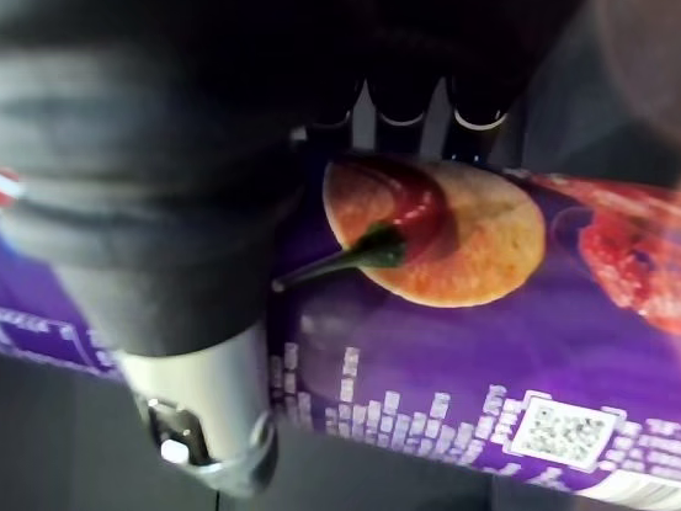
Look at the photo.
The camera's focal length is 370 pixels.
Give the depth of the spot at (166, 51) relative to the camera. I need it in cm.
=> Along the camera's viewing axis, the spot at (166, 51) is 4.0cm out.
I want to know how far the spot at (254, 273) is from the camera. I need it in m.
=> Measured from the camera, the spot at (254, 273) is 0.061m away.
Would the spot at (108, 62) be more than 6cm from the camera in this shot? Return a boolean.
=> false
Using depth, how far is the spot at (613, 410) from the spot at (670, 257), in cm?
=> In the real scene, the spot at (613, 410) and the spot at (670, 257) are separated by 3.2cm, point to point.
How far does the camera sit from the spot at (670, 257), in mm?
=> The camera is separated from the spot at (670, 257) by 76mm.
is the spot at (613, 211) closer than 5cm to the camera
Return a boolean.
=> false
